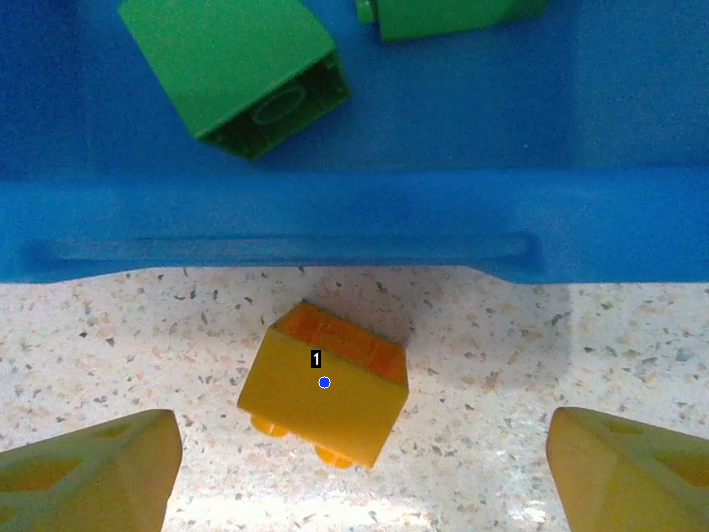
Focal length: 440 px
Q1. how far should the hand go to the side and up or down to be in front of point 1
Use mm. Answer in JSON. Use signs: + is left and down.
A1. {"left_mm": 8, "down_mm": -12}

